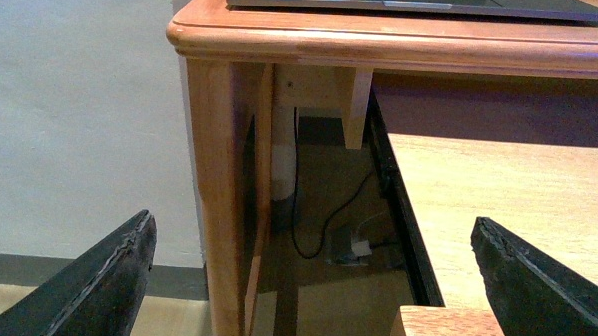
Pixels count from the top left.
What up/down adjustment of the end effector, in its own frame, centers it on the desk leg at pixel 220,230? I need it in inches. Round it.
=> Down: 9 inches.
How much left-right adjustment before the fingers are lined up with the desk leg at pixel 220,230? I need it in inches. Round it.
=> Left: 3 inches.
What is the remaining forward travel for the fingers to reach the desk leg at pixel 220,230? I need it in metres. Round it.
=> 0.24 metres.
